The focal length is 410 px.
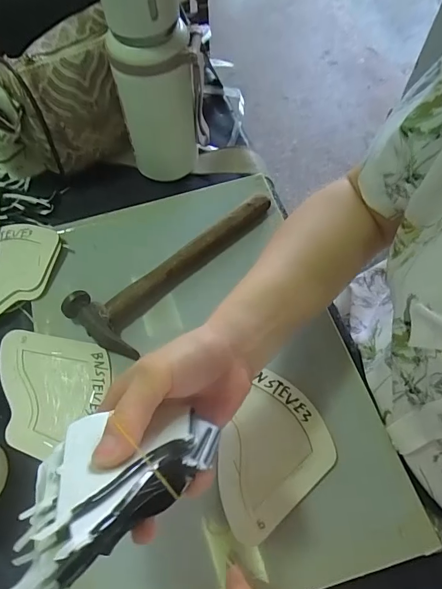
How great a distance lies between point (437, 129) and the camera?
25.9cm

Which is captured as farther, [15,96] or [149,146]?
[149,146]

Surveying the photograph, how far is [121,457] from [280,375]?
0.200 meters

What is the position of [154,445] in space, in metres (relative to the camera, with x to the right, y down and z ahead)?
(-0.036, 0.081, 0.215)

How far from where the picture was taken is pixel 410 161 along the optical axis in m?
0.279

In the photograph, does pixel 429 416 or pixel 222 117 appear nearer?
pixel 429 416

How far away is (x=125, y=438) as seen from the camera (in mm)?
209

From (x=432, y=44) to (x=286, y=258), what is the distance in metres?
1.325

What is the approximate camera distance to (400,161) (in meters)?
0.294

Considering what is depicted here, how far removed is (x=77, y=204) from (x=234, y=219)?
8.08 inches

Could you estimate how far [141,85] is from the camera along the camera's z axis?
0.412 metres

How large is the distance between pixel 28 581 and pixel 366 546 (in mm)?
256

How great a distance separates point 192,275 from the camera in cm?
44.1

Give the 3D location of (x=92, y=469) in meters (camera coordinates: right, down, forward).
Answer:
(-0.065, 0.088, 0.201)

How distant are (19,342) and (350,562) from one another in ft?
1.139

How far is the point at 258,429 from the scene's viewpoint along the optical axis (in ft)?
1.182

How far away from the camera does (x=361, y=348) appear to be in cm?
41.1

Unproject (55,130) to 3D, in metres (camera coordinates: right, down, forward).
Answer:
(-0.185, -0.182, 0.452)

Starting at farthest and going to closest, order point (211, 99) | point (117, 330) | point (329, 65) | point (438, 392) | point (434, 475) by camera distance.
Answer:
point (329, 65) → point (211, 99) → point (117, 330) → point (434, 475) → point (438, 392)

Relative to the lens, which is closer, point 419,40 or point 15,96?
point 15,96

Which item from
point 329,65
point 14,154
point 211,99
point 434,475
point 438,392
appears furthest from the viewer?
point 329,65

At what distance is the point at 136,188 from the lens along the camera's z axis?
523 mm

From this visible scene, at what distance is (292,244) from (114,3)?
276 millimetres
